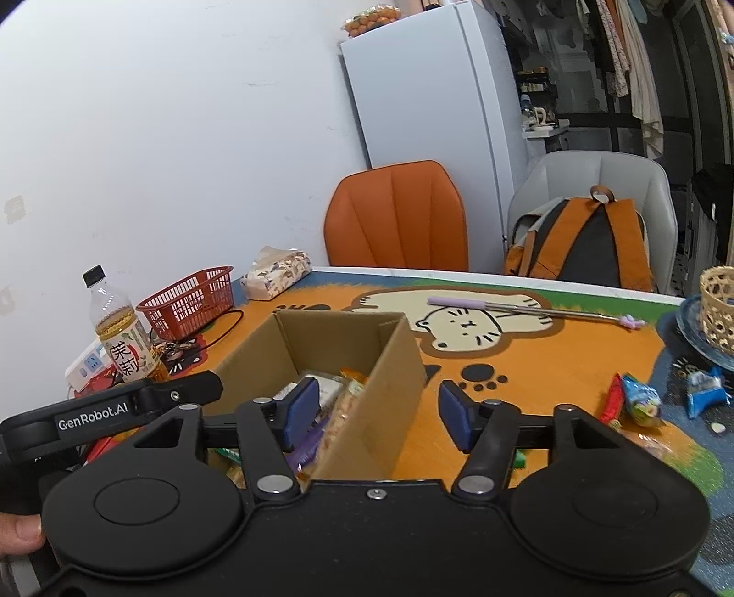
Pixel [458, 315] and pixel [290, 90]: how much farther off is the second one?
474 millimetres farther.
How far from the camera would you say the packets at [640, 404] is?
The camera is 211 millimetres from the packets at [640, 404].
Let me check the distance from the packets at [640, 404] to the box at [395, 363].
Close to 213 millimetres.
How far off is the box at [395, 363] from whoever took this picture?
Estimated at 264 millimetres.
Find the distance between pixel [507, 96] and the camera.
Looks like 989 millimetres.
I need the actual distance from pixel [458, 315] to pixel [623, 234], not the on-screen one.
446 millimetres or so.
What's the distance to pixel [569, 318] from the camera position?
That's 394 millimetres.
